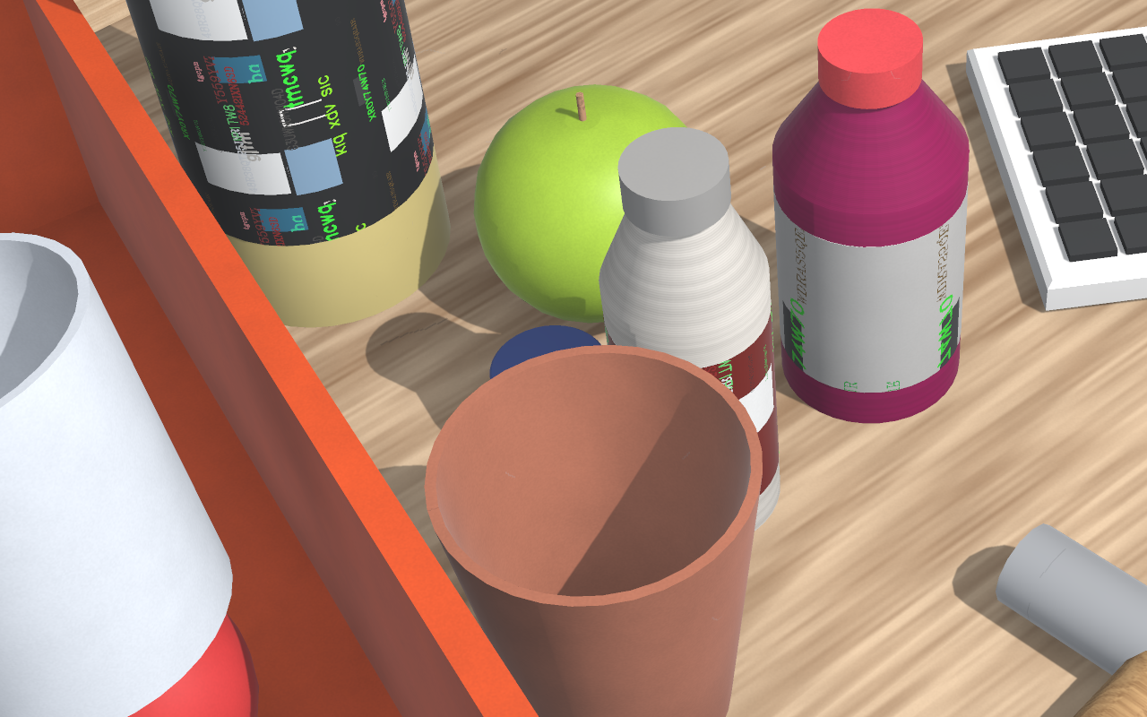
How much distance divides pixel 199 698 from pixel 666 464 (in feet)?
0.470

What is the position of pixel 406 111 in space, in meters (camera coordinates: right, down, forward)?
(-0.056, -0.083, 0.668)

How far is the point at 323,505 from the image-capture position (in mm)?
539

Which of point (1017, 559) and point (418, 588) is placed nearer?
point (418, 588)

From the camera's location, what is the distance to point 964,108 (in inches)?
29.42

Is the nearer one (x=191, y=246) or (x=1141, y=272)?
(x=191, y=246)

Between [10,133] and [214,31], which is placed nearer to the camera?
[214,31]

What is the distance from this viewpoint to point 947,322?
0.626m

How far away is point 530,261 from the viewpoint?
0.649 m

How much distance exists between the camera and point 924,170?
0.578m

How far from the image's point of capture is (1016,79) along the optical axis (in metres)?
0.731

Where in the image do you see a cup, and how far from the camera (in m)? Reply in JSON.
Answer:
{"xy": [599, 520], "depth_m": 0.579}

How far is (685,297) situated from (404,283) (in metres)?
0.184

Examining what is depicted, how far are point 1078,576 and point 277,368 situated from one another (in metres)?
0.233

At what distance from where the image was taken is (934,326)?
62.1 centimetres

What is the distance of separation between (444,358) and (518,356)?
0.182ft

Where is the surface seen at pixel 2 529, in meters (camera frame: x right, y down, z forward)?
(-0.133, 0.040, 0.464)

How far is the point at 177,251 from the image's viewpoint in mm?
592
